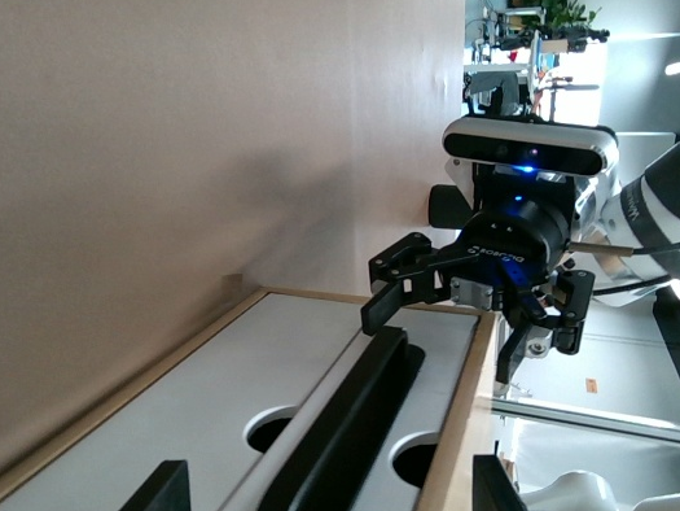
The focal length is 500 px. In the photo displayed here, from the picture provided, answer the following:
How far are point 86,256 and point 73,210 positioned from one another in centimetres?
2.6

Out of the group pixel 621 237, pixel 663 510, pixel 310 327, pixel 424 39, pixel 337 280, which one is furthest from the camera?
pixel 424 39

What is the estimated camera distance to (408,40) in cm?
81.8

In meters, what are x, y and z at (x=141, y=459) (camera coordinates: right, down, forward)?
(-0.101, 0.104, 0.254)

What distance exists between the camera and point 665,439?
133.6cm

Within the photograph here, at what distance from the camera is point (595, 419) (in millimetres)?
1428

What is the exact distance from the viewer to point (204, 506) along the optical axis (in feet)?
0.73

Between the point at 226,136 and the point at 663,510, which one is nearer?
the point at 226,136

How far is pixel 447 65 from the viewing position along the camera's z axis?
1.12m

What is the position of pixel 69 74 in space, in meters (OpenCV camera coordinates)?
(-0.138, -0.092, 0.266)

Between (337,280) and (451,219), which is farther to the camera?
(451,219)

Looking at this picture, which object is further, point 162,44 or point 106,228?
point 162,44

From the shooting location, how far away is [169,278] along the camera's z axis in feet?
1.13

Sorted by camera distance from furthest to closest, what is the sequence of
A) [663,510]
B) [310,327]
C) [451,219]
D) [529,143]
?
[451,219] → [663,510] → [310,327] → [529,143]

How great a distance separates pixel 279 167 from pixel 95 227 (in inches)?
8.20

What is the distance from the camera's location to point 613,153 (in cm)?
33.4

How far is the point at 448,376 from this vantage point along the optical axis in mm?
299

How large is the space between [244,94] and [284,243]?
144 mm

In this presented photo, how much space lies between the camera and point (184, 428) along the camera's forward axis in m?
0.28

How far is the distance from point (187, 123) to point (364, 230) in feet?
1.24

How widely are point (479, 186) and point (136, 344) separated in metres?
0.27

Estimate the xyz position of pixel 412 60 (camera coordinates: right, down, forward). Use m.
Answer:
(0.123, -0.327, 0.853)

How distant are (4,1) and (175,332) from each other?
0.21 meters
